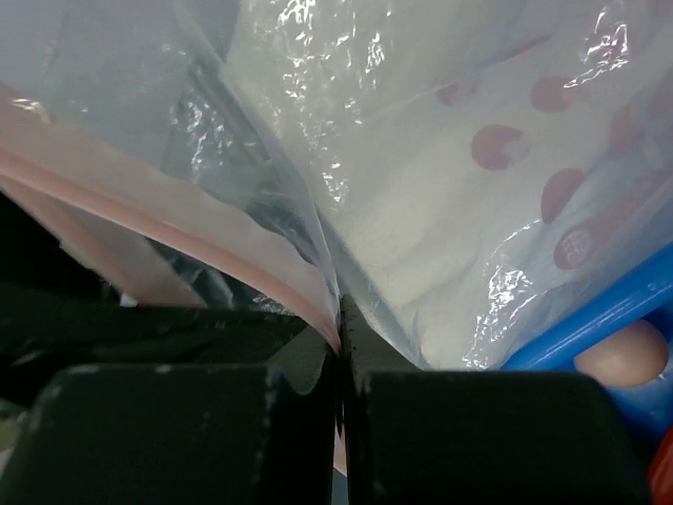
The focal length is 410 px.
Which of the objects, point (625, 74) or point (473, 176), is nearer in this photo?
point (625, 74)

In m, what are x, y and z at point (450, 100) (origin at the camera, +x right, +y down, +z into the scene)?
(0.091, -0.119, 0.321)

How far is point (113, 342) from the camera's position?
120 millimetres

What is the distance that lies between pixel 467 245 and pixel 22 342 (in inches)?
11.76

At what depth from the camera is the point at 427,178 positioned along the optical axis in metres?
0.34

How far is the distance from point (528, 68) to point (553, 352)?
20.5cm

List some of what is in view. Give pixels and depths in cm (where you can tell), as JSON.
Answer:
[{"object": "pink-red zipper strip", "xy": [210, 225]}, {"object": "egg", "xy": [620, 358], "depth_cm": 25.8}]

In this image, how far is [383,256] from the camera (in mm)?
370

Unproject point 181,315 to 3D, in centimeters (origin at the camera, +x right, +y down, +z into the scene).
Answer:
(-5.4, 2.3, 14.0)

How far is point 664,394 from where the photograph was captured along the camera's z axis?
274mm

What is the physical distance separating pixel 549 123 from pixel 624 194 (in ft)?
0.23

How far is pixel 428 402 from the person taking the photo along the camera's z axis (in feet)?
0.10

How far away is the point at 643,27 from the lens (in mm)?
249

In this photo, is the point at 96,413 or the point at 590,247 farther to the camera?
the point at 590,247

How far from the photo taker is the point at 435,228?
1.132 feet

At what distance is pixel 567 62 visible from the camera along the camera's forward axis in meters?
0.28

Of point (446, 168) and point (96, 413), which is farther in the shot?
point (446, 168)

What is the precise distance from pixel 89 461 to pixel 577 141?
329 millimetres
